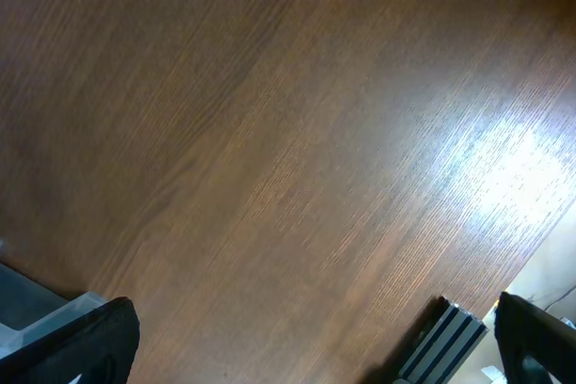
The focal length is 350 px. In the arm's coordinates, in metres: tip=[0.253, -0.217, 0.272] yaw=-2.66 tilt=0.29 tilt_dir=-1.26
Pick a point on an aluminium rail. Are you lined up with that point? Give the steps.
Aluminium rail: pixel (446, 341)
Going straight down, the gripper lands at: (290, 184)
Error right in the image ~ 0.184 m
Error up in the image ~ -0.185 m
Image right, in the arm's axes = (cos(yaw), sin(yaw)) = (cos(-2.66), sin(-2.66)) = (-0.886, -0.463)
Image up, in the arm's axes = (-sin(yaw), cos(yaw)) = (0.463, -0.886)
Move = error right * image right + error up * image up = 0.184 * (-0.886, -0.463) + (-0.185) * (0.463, -0.886) = (-0.249, 0.079) m
Goal = tip + move = (0.253, -0.217) + (-0.249, 0.079) = (0.004, -0.138) m
Length of the move = sqrt((-0.249)**2 + 0.079**2) = 0.261 m
Lined up (within 0.02 m)? 0.261 >= 0.02, so no
